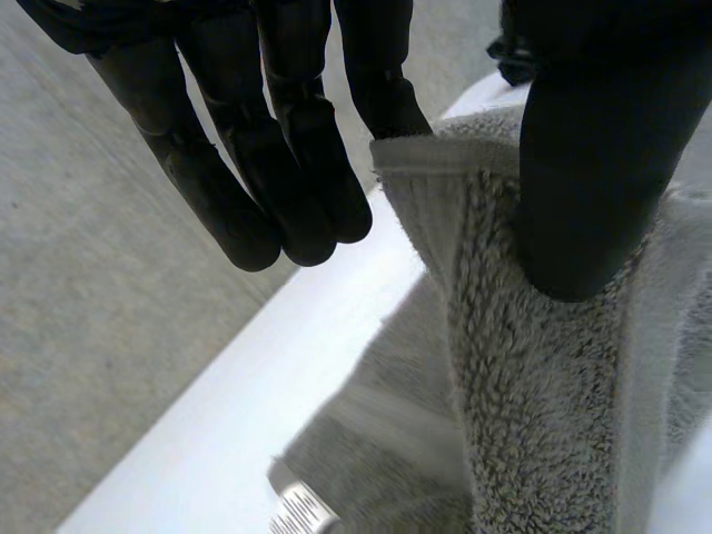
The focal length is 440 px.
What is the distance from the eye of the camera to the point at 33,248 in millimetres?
538

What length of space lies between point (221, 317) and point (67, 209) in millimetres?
248

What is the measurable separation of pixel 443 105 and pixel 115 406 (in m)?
0.797

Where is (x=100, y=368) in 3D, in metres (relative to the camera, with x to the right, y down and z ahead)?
(-0.340, 0.130, 0.575)

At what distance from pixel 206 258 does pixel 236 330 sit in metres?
0.120

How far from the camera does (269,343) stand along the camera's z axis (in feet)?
1.835

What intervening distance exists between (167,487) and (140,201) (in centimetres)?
37.0

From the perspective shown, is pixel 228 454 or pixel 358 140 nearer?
pixel 228 454

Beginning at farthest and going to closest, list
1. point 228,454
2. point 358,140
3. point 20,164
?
1. point 358,140
2. point 20,164
3. point 228,454

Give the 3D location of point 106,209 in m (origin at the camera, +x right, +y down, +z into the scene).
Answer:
(-0.336, -0.082, 0.581)

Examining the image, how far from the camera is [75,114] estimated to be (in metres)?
0.563

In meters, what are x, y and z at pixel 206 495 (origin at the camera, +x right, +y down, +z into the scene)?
(-0.137, 0.205, 0.395)

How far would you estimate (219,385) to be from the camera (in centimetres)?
56.5

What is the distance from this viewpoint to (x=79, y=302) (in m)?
0.564

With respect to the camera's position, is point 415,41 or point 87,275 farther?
point 415,41

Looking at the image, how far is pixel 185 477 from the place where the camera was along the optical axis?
44.4cm

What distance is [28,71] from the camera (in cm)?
53.8

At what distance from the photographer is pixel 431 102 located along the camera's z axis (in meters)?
0.885

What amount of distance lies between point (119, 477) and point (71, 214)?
1.126ft

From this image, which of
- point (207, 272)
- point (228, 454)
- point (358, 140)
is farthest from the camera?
point (358, 140)

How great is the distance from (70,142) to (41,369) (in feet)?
0.956

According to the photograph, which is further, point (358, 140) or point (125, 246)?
point (358, 140)

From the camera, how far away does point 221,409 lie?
0.506m
